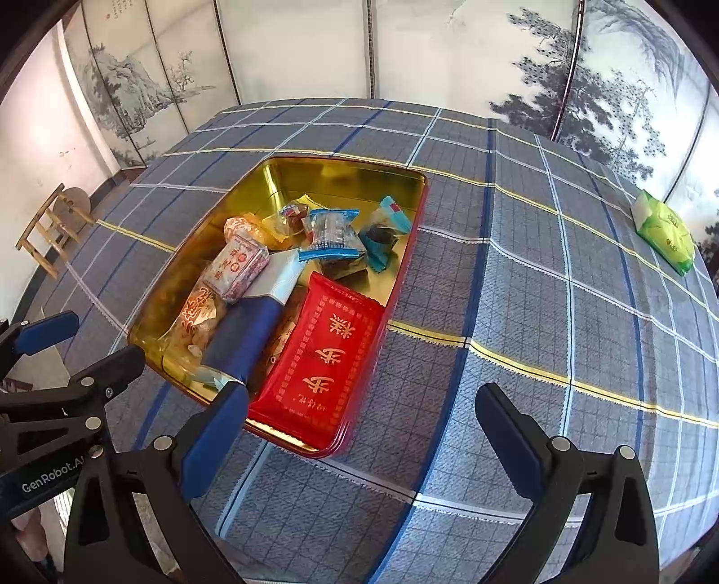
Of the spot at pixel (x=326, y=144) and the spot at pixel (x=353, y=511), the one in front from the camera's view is the spot at pixel (x=353, y=511).
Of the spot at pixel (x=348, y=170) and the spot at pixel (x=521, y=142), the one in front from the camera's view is the spot at pixel (x=348, y=170).
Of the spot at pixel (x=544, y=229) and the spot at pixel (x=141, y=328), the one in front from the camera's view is the spot at pixel (x=141, y=328).
